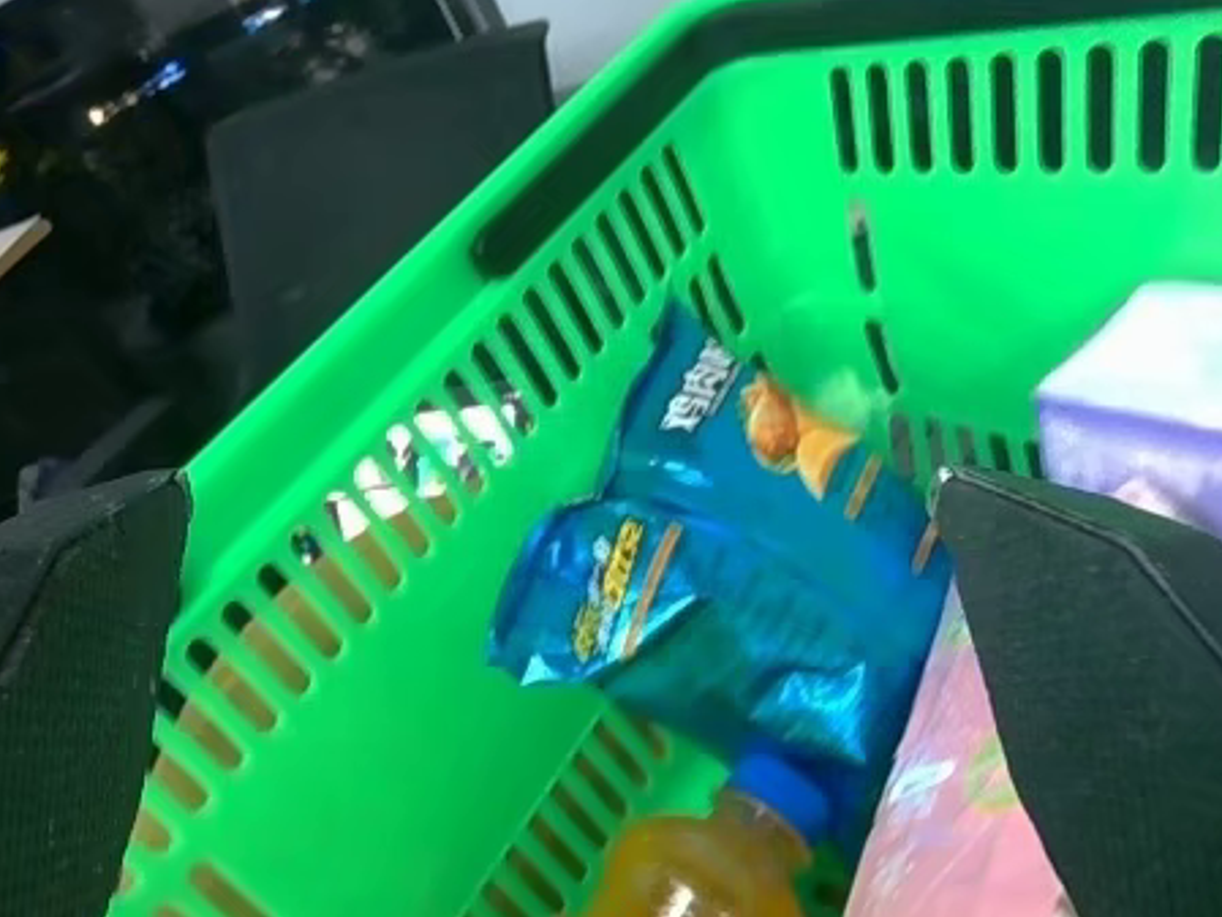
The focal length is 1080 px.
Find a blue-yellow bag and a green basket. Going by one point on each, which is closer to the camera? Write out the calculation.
Blue-yellow bag: pixel (706, 586), depth ≈ 29.3 cm
Green basket: pixel (692, 153), depth ≈ 34.9 cm
Depths: 29.3 < 34.9
Answer: blue-yellow bag
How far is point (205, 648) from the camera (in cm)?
26.0
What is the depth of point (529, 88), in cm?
85.1
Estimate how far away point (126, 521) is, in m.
0.09
